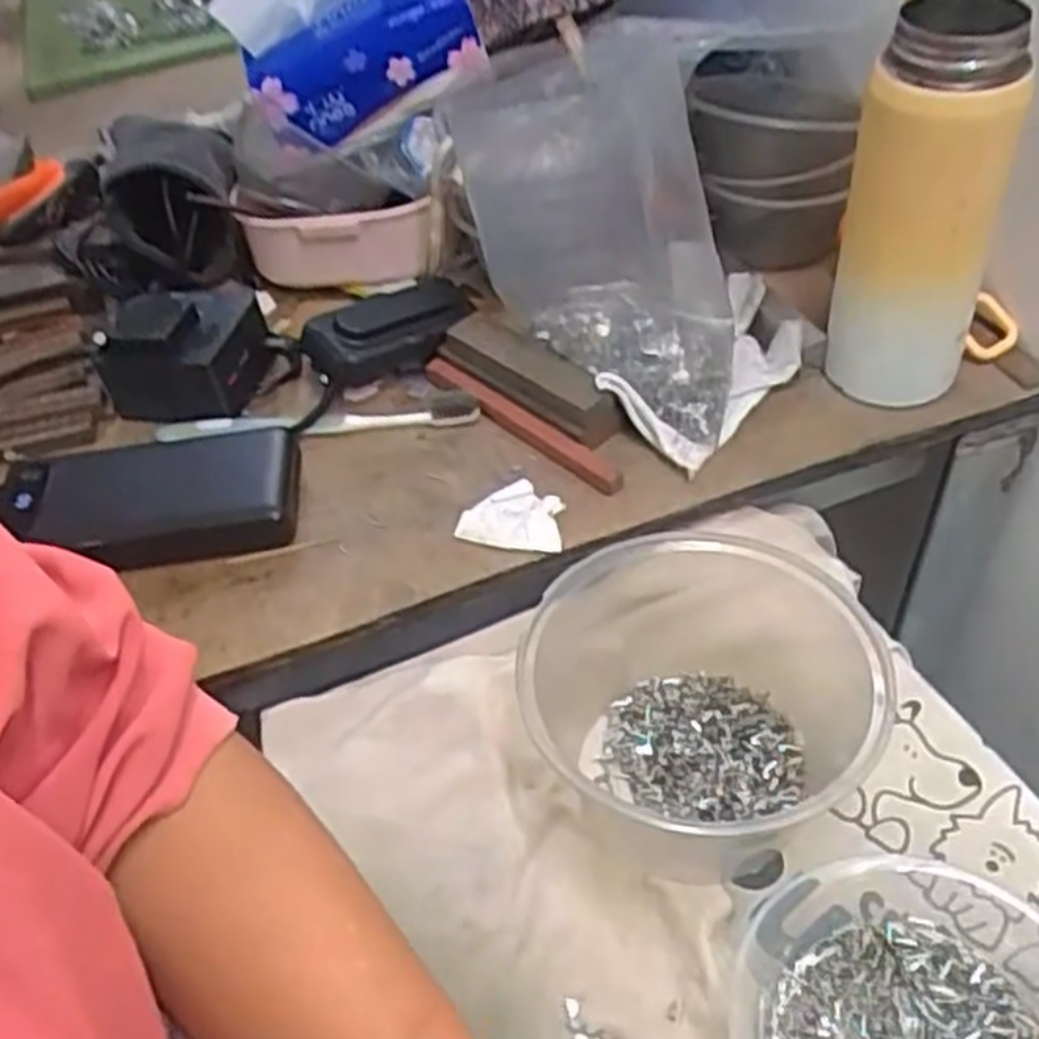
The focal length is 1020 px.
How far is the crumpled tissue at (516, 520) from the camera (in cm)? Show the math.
Opposite edges: (453, 532), (560, 533)
Real size ≈ 5.4 cm
Apparent size = √((560 − 453)² + (533 − 532)²) = 107 px
Distance from the camera = focal length × real size ÷ apparent size = 1020 × 5.4 ÷ 107 = 51.5 cm
